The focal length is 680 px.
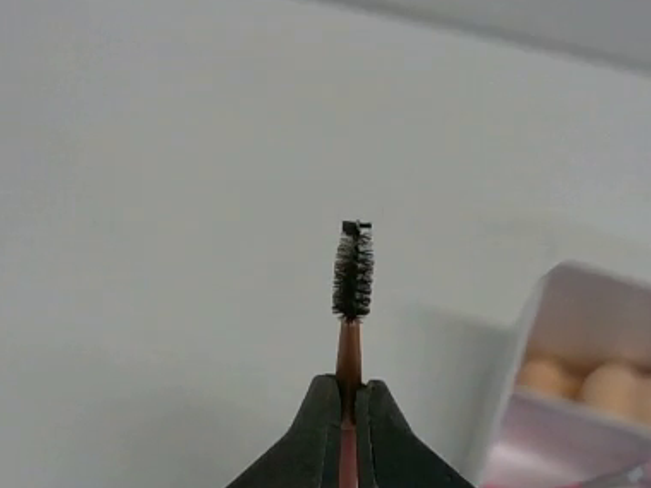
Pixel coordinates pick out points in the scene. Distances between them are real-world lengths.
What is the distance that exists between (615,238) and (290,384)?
0.207 metres

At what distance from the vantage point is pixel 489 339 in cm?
36.8

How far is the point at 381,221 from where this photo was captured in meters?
0.402

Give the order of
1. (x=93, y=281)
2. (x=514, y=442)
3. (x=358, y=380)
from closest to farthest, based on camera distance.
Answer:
(x=358, y=380) → (x=514, y=442) → (x=93, y=281)

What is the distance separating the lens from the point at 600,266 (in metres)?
0.380

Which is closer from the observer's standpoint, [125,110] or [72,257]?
[72,257]

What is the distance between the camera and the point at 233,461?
1.150ft

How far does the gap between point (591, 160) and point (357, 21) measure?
181 millimetres

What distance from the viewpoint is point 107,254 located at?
15.99 inches

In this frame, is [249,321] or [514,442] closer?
[514,442]

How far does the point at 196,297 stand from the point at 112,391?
2.72 inches

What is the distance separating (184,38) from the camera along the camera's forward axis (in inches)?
18.45

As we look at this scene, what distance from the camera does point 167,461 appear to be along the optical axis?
1.158 ft

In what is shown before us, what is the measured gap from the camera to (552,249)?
0.387 meters

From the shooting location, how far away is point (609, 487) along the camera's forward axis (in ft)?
0.990

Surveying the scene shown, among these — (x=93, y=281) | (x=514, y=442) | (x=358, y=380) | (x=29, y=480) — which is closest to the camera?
(x=358, y=380)

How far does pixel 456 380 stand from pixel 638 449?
0.117 m

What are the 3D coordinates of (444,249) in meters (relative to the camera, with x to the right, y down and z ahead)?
(0.070, 0.003, 0.392)

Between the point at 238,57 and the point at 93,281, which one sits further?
the point at 238,57

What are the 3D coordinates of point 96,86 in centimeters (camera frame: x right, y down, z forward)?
(-14.9, -10.2, 45.8)

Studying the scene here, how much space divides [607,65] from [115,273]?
13.23 inches

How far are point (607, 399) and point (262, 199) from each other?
228mm

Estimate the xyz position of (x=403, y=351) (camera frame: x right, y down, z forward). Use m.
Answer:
(0.043, 0.060, 0.369)
